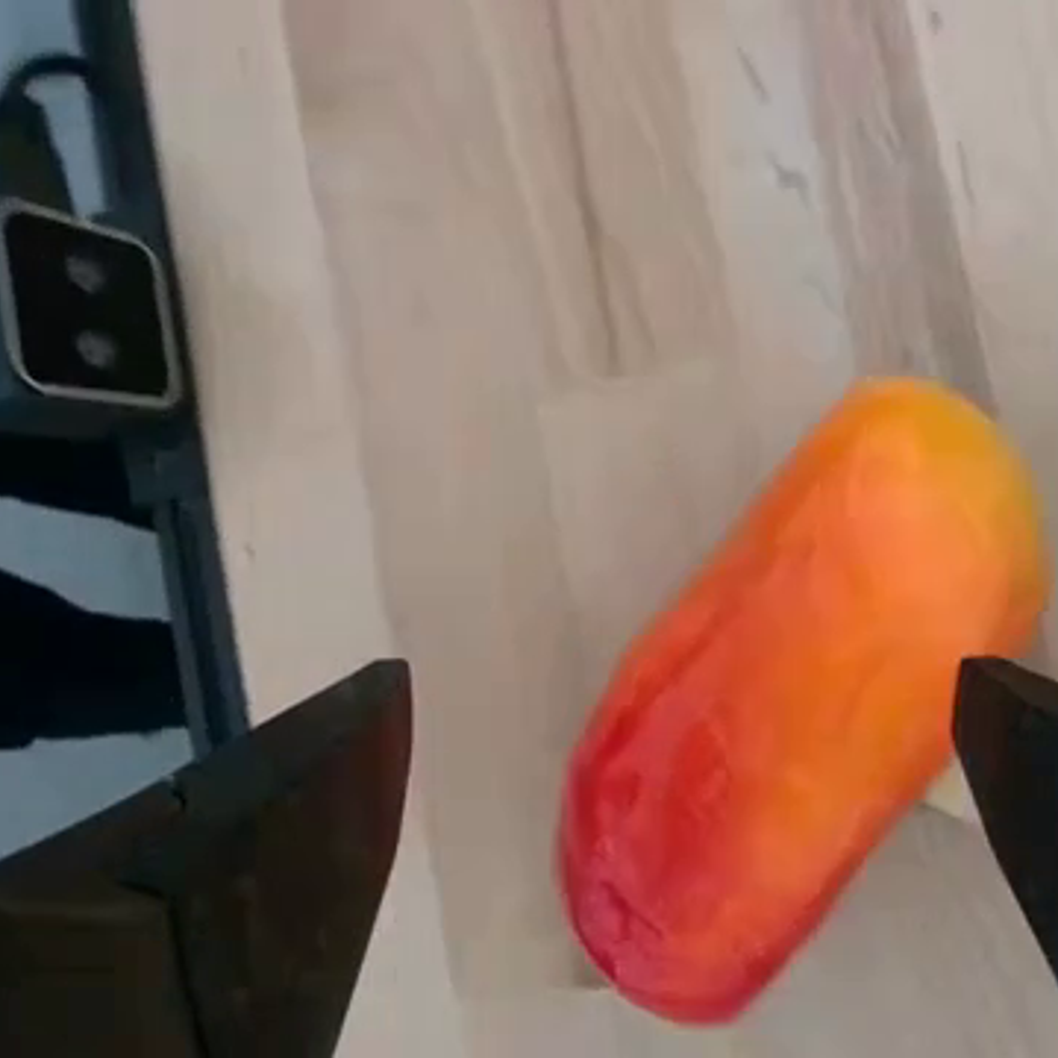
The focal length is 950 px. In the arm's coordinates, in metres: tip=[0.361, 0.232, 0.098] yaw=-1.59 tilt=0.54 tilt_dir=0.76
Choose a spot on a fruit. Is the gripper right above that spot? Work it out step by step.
Fruit: at (765, 745)
Spot straight below the gripper: (763, 657)
Offset right in the picture ≈ 0.000 m
Offset up in the picture ≈ -0.014 m
Picture right, in the arm's axes = (cos(yaw), sin(yaw)) = (cos(-1.59), sin(-1.59)) = (-0.019, -1.000)
Picture up, in the arm's axes = (-sin(yaw), cos(yaw)) = (1.000, -0.019)
Move = offset right * picture right + offset up * picture up = 0.000 * (-0.019, -1.000) + (-0.014) * (1.000, -0.019) = (-0.014, 0.000) m
New position = tip + move = (0.361, 0.232) + (-0.014, 0.000) = (0.347, 0.232) m
Distance to move = sqrt((-0.014)^2 + 0.000^2) = 0.014 m
Lined up (within 0.02 m)? 0.014 < 0.02, so yes
